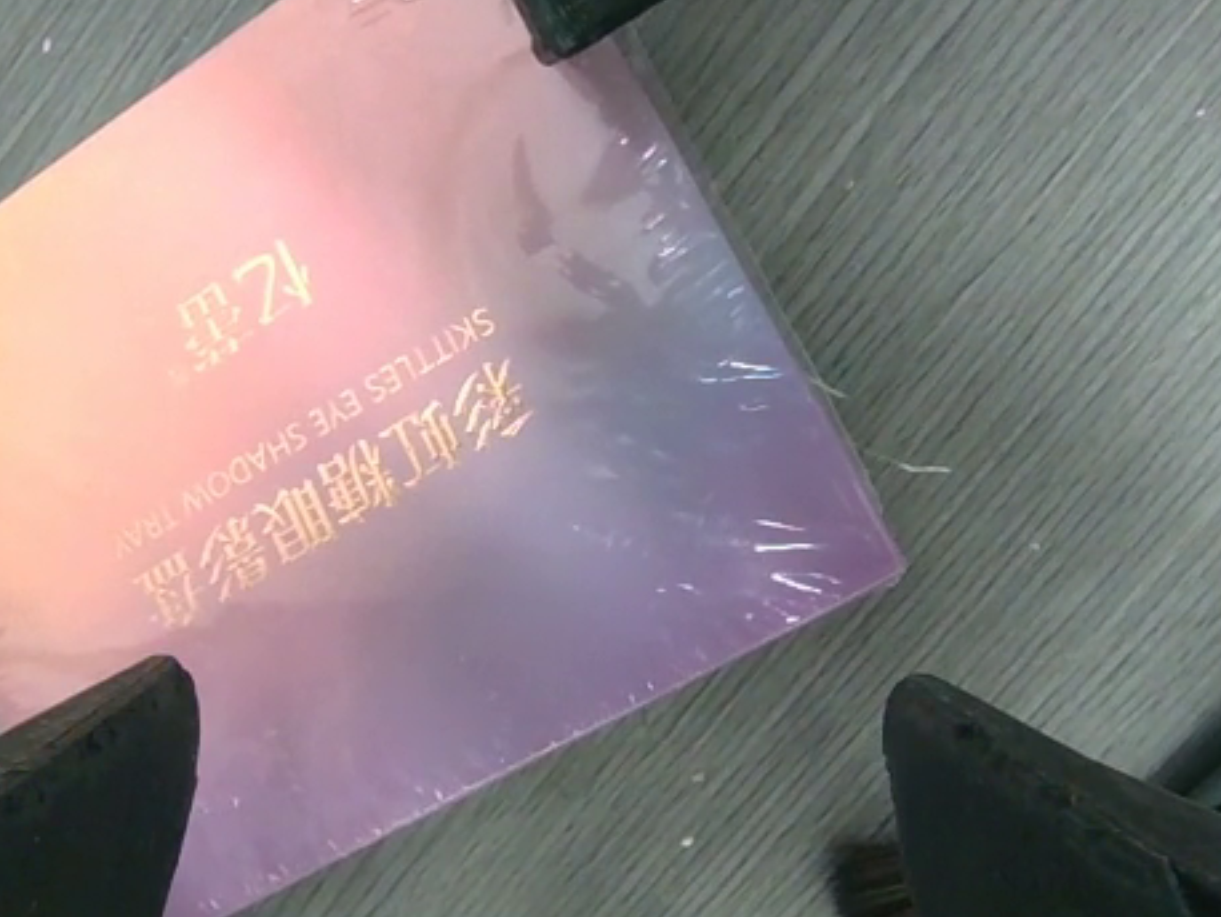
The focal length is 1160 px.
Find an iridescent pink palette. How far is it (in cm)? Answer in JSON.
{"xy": [350, 422], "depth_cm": 21.0}
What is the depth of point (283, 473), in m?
0.214
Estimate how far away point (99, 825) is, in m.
0.117
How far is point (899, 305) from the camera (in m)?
0.198
